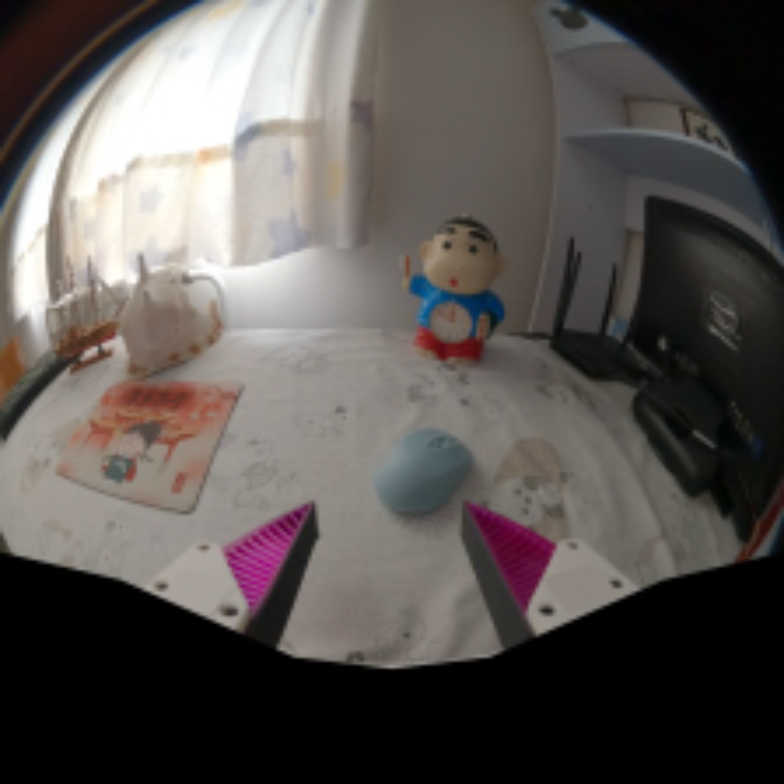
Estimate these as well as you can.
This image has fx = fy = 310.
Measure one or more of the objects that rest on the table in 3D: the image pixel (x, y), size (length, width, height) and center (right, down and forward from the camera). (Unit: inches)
- blue computer mouse: [425, 470], [2.9, 2.1, 1.8], [1.1, 2.8, 9.7] in

